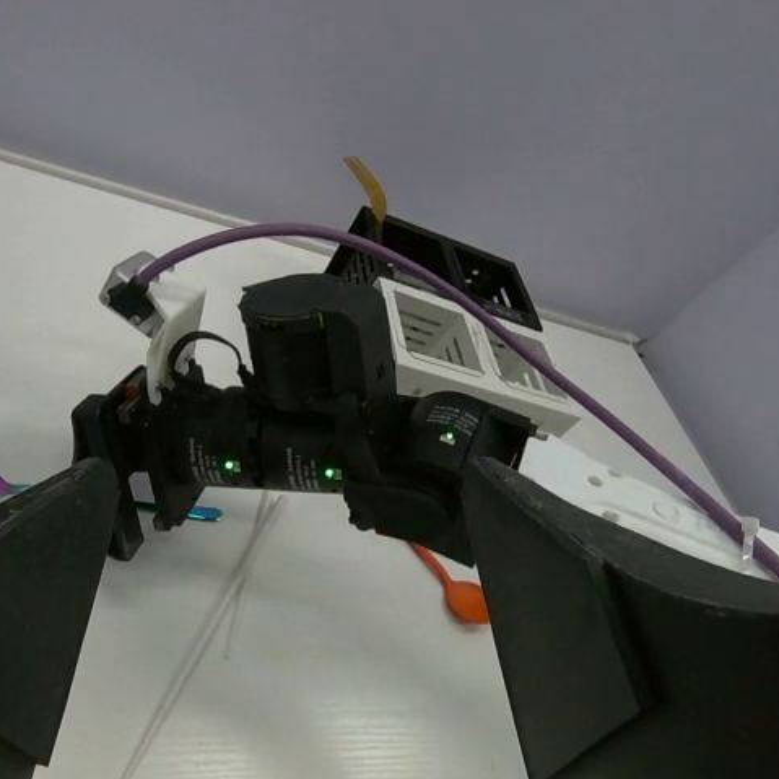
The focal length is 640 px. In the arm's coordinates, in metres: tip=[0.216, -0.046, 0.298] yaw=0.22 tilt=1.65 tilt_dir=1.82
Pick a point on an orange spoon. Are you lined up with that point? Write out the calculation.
Orange spoon: at (465, 600)
Going straight down, the gripper lands at: (82, 770)
Error right in the image ≈ 0.273 m
Error up in the image ≈ 0.147 m
Image right, in the arm's axes = (cos(yaw), sin(yaw)) = (cos(0.22), sin(0.22)) = (0.976, 0.218)
Image up, in the arm's axes = (-sin(yaw), cos(yaw)) = (-0.218, 0.976)
Move = error right × image right + error up × image up = 0.273 × (0.976, 0.218) + 0.147 × (-0.218, 0.976) = (0.234, 0.203) m
Target = tip + move = (0.216, -0.046) + (0.234, 0.203) = (0.450, 0.157) m
Distance to move = √(0.234² + 0.203²) = 0.310 m
Lined up (within 0.02 m)? 0.310 ≥ 0.02, so no
